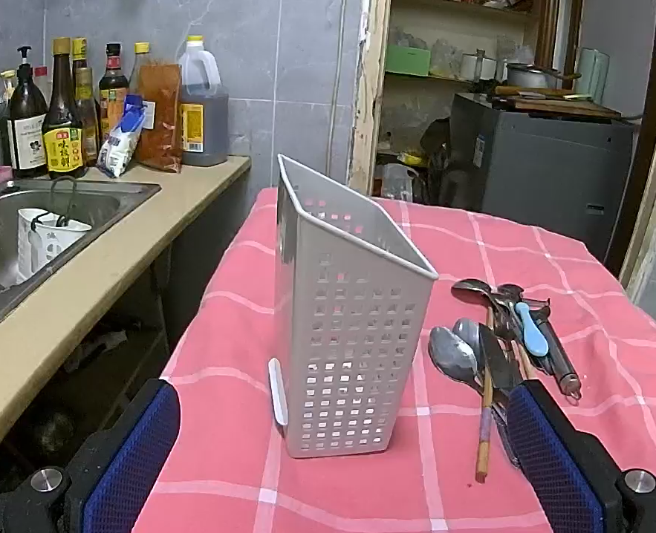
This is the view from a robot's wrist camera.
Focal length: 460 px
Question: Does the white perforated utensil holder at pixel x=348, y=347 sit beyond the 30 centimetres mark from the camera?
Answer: no

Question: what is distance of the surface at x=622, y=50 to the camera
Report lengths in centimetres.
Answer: approx. 120.9 centimetres

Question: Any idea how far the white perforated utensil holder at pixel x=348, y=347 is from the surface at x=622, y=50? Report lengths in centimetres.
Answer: approx. 160.7 centimetres

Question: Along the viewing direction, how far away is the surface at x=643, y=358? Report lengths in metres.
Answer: approx. 0.383 metres

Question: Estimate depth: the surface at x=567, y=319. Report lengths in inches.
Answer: approx. 17.5 inches

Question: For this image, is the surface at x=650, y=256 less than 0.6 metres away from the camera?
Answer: no

